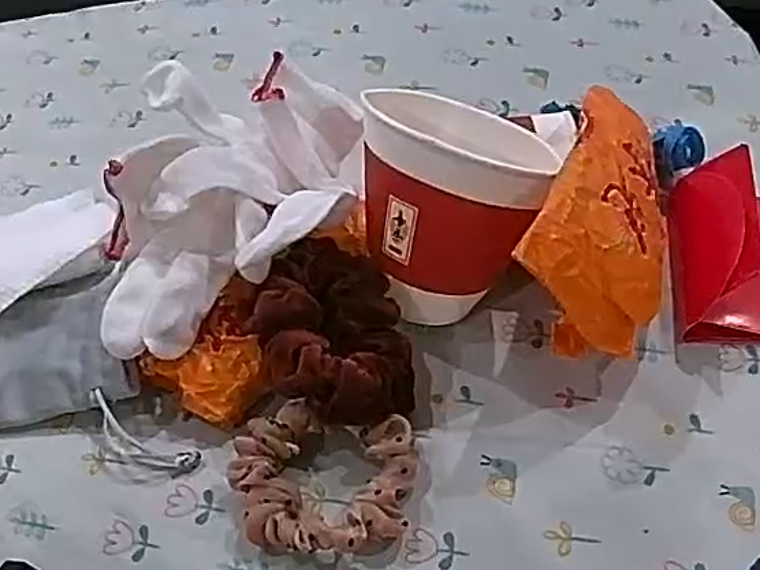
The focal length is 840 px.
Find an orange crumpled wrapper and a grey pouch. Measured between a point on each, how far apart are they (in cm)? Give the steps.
Orange crumpled wrapper: pixel (603, 233), depth ≈ 30.8 cm
Grey pouch: pixel (34, 369), depth ≈ 36.7 cm
Offset in the image plane ≈ 25.2 cm
Depth offset = 36.7 − 30.8 = 5.9 cm
Straight-line distance = √(offset in the image plane² + depth offset²) = √(25.2² + 5.9²) = 25.9 cm
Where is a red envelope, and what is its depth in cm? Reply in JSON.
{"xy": [725, 248], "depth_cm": 35.0}
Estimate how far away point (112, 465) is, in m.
0.342
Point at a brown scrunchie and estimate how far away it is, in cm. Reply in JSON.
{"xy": [323, 328], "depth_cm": 34.4}
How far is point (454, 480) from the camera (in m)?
0.329
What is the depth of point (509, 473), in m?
0.328
